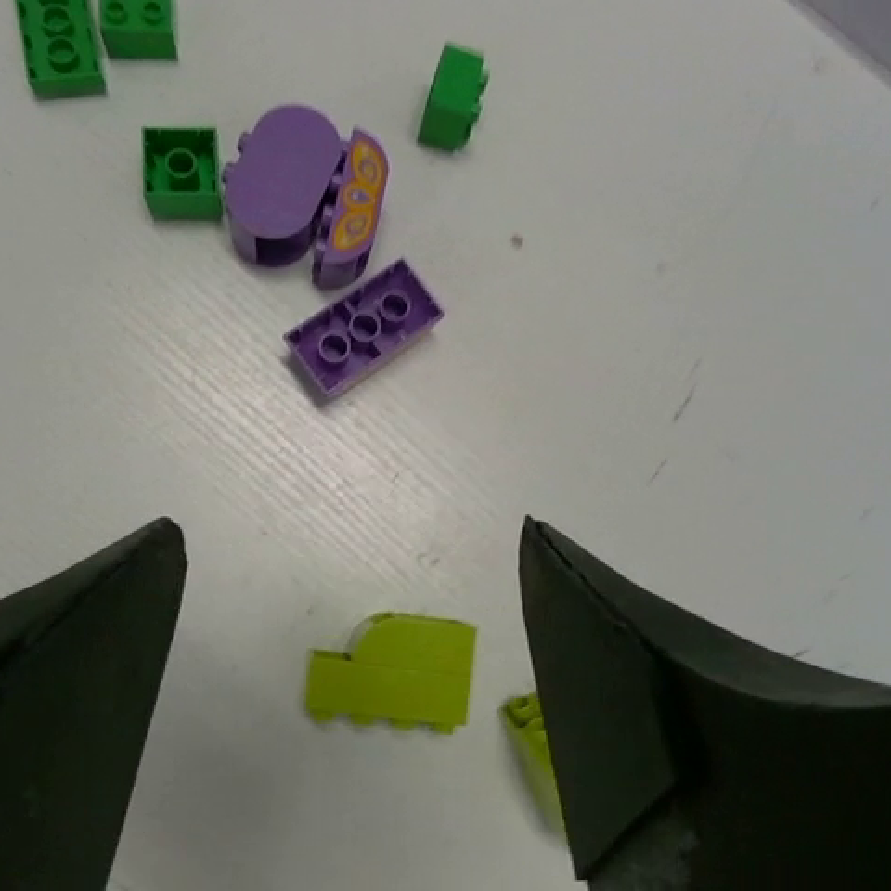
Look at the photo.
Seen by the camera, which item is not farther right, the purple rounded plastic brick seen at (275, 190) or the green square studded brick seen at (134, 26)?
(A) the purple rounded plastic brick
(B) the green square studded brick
B
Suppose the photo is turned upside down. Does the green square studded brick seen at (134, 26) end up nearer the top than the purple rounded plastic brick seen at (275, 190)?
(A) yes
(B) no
B
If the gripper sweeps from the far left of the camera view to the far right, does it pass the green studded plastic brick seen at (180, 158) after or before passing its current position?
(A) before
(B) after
A
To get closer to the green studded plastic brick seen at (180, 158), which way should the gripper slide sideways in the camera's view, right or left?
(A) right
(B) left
B
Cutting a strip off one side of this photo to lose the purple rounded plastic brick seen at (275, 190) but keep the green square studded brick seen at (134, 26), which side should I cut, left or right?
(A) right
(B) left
A
